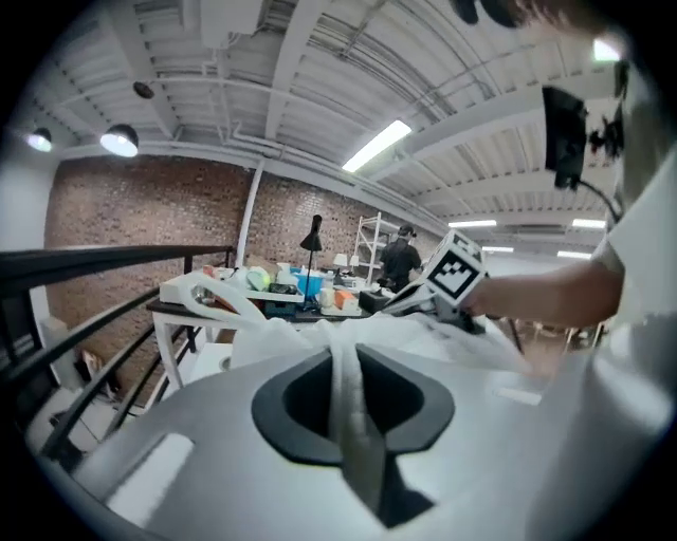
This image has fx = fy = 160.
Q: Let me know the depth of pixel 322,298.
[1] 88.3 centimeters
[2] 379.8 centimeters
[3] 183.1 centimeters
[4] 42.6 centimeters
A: 1
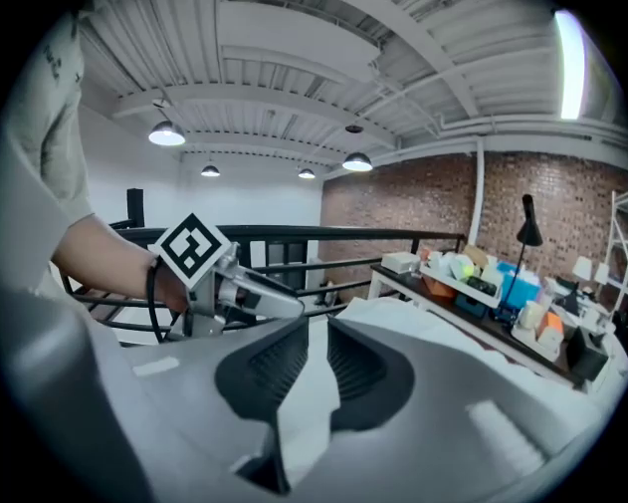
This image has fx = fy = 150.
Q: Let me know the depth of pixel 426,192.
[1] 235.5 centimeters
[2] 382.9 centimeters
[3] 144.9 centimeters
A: 1
